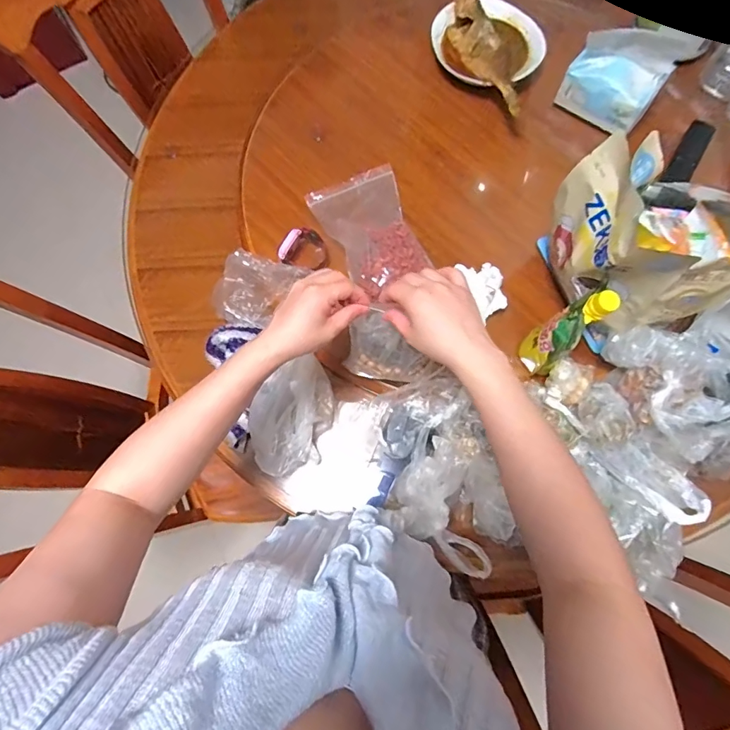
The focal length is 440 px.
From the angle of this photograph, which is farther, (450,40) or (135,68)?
(135,68)

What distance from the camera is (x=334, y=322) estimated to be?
0.44 metres

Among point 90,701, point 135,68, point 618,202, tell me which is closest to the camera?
point 90,701

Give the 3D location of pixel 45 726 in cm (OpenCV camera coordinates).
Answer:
(-12.5, 14.1, 17.2)

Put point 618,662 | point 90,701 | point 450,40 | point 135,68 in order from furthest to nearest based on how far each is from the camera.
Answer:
point 135,68 → point 450,40 → point 618,662 → point 90,701

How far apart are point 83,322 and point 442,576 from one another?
0.72 meters

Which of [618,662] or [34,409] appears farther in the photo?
[34,409]

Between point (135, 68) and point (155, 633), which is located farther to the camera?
point (135, 68)

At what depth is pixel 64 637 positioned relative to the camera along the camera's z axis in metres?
0.21

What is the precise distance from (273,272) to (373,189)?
0.634 feet

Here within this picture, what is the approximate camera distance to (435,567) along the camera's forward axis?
50.3 centimetres

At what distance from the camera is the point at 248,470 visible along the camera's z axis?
662 millimetres

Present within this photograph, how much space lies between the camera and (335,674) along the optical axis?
22.8 centimetres

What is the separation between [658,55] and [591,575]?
28.99 inches

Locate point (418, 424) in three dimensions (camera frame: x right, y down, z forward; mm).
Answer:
(75, 84, 622)

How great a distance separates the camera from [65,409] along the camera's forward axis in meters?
0.73

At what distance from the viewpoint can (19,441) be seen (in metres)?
0.68

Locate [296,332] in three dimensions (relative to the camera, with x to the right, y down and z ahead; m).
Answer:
(-0.065, -0.032, 0.422)

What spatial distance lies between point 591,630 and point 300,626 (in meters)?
0.19

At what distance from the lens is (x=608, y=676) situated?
266 mm

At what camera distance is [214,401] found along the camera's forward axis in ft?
1.34

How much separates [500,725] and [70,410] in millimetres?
760
